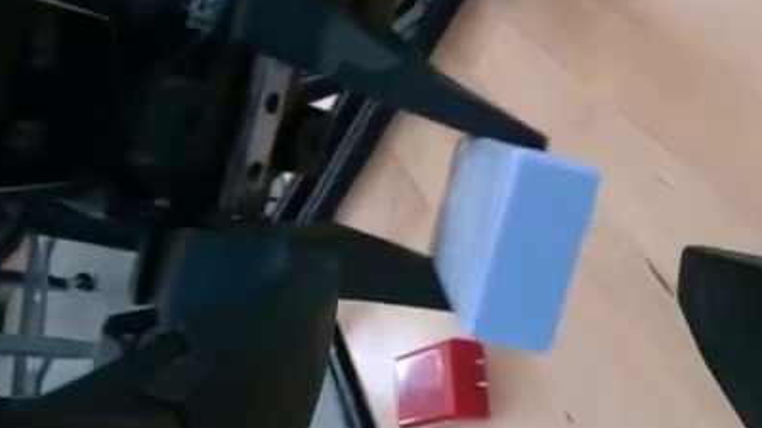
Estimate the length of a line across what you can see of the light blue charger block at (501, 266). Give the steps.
Actual size ≈ 3.5 cm
Edge pixels: (483, 341), (532, 149)
Apparent size = √((532 - 483)² + (341 - 149)²) = 198 px
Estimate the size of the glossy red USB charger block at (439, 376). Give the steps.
Actual size ≈ 4.3 cm
Edge pixels: (437, 344), (444, 420)
Apparent size = √((444 - 437)² + (420 - 344)²) = 76 px
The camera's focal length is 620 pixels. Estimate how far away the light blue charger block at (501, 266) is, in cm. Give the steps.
Distance from the camera = focal length × actual size / apparent size = 620 × 3.5 / 198 = 11.0 cm
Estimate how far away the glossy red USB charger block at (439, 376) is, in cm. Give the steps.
Distance from the camera = focal length × actual size / apparent size = 620 × 4.3 / 76 = 35.1 cm
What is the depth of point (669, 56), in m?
0.337
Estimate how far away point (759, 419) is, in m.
0.086
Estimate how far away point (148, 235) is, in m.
0.165
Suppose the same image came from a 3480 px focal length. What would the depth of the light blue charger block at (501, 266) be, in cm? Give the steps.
Distance from the camera = focal length × actual size / apparent size = 3480 × 3.5 / 198 = 61.5 cm
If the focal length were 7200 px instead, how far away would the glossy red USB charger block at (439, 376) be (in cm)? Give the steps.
Distance from the camera = focal length × actual size / apparent size = 7200 × 4.3 / 76 = 407.4 cm
